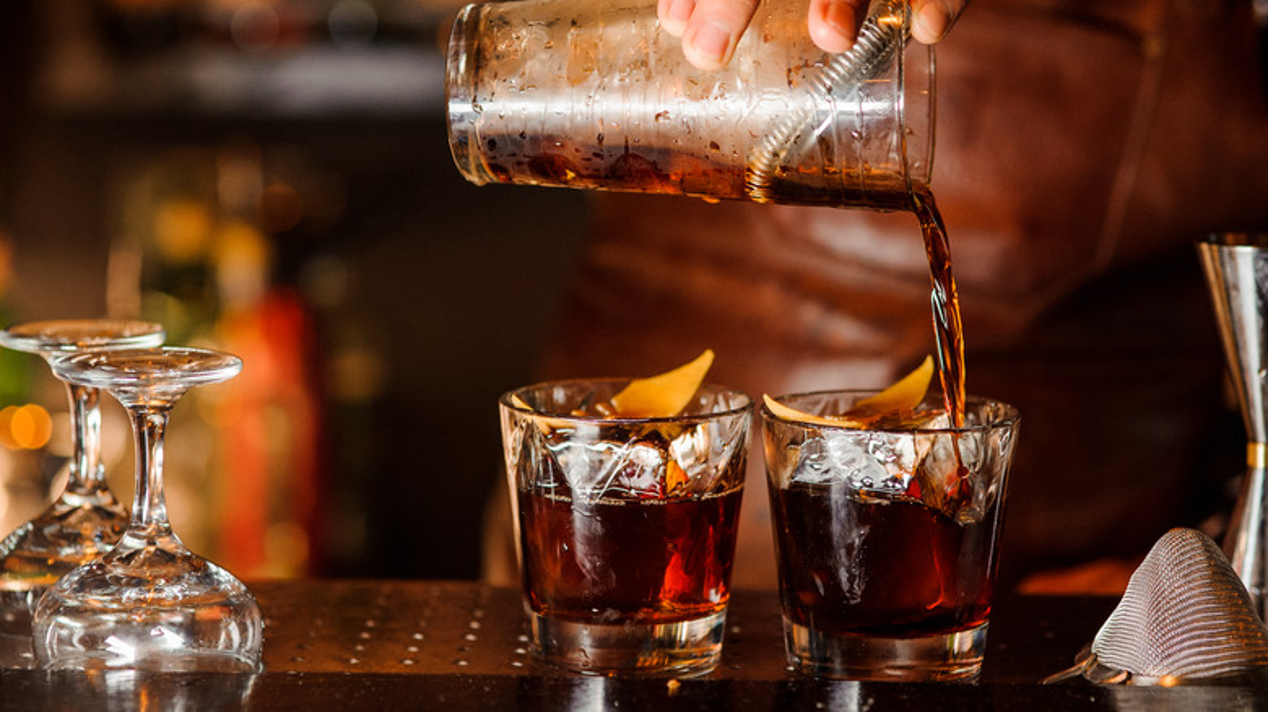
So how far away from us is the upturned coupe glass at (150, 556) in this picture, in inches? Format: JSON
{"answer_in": 29}
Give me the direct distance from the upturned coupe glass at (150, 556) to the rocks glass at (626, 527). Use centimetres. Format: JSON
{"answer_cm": 15}
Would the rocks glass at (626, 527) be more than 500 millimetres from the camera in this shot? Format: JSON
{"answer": true}
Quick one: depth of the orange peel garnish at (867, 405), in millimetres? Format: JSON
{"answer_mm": 784}
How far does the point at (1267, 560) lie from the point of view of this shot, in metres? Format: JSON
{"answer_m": 0.82}
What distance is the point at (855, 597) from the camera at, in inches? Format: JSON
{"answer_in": 29}
